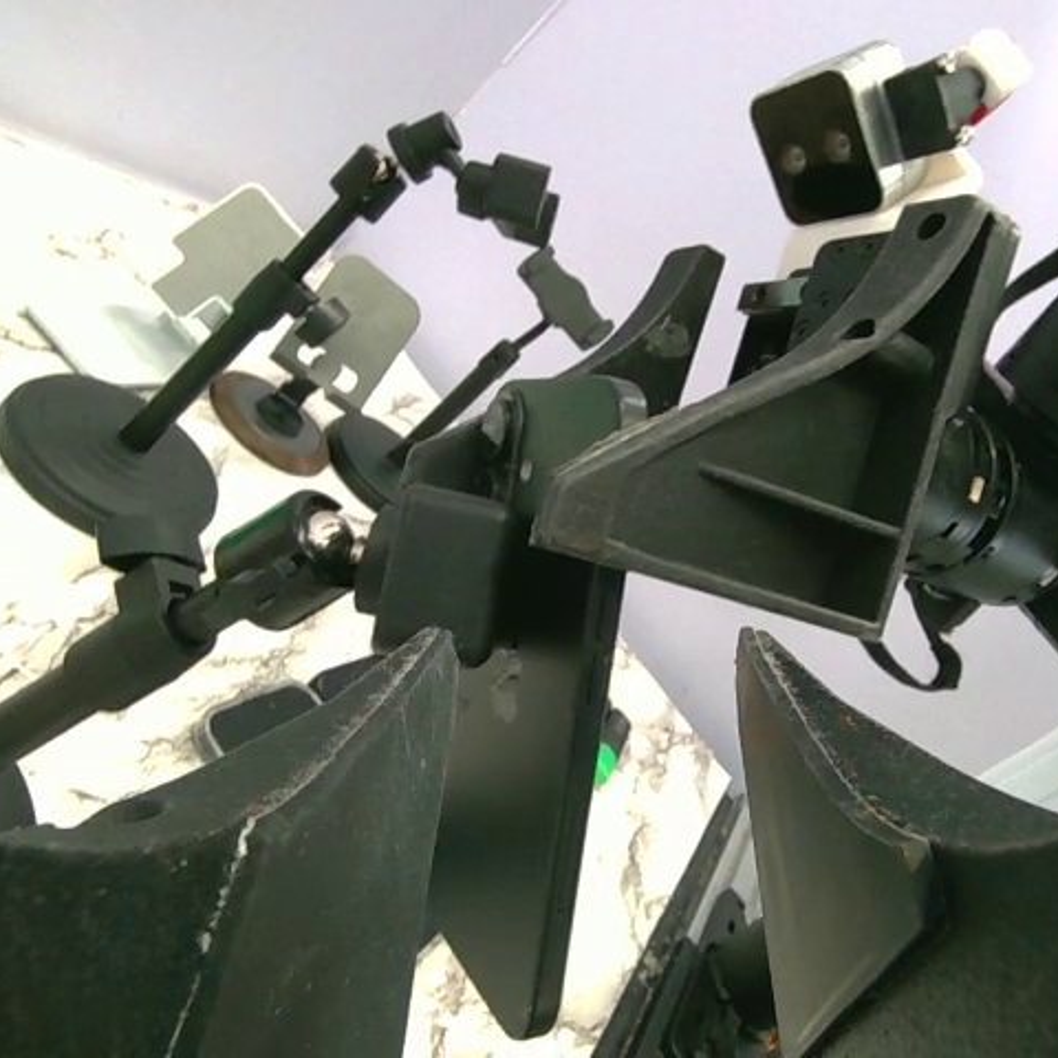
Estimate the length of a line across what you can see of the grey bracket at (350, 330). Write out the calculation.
Actual span ≈ 9.0 cm
Edges: (314, 382), (388, 278)
Span in pixels = √((388 - 314)² + (382 - 278)²) = 128 px
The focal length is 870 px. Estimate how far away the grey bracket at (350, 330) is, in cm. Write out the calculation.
Depth = focal length × actual span / span in pixels = 870 × 9.0 / 128 = 61.2 cm
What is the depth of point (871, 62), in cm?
23.0
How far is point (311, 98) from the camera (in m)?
0.763
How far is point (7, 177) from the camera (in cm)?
56.2
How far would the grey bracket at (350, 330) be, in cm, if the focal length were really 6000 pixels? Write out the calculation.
Depth = focal length × actual span / span in pixels = 6000 × 9.0 / 128 = 421.9 cm
